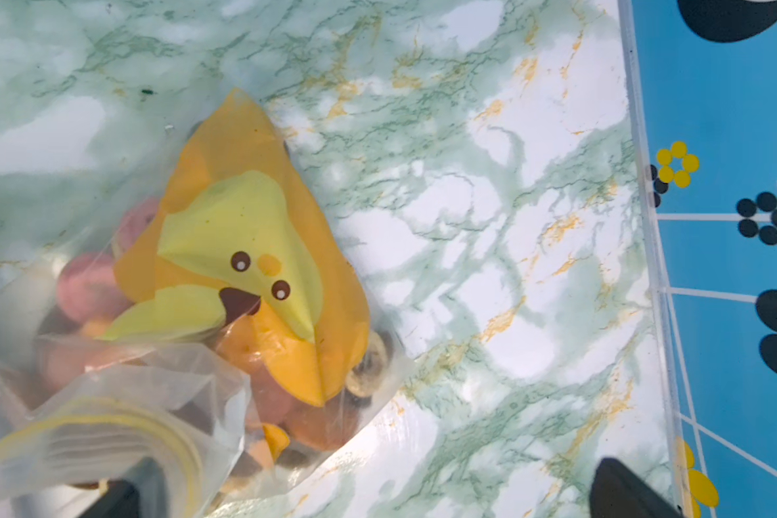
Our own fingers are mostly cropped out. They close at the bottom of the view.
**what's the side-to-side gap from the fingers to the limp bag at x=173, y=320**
Measured left/right from the fingertips, the limp bag at x=173, y=320 sits 77mm left.

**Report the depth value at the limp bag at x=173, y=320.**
The depth at the limp bag at x=173, y=320 is 174mm.

